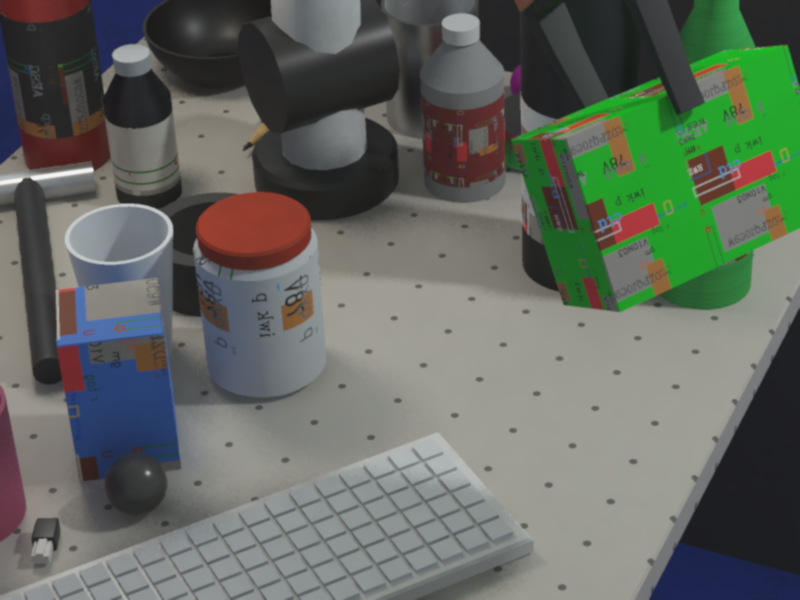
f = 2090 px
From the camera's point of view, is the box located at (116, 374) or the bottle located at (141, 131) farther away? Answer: the bottle
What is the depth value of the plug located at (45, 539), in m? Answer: about 1.40 m
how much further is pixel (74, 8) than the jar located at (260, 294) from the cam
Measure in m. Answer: about 0.24 m
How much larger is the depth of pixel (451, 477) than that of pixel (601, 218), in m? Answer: about 0.24 m
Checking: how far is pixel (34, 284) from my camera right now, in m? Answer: about 1.62 m
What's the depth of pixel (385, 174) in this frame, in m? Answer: about 1.72 m
